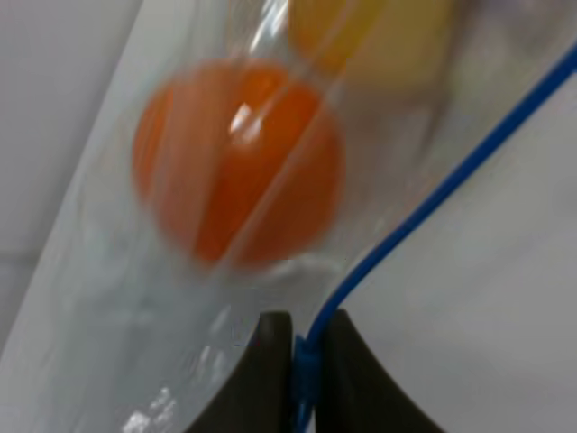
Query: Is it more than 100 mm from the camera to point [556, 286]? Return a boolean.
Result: True
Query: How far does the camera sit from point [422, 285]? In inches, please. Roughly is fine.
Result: 7 in.
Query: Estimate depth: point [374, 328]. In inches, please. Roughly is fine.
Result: 7 in.
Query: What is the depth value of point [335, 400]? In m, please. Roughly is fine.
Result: 0.10 m.
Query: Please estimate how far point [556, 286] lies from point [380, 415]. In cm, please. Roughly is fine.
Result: 9 cm.
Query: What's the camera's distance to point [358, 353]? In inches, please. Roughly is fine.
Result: 4 in.
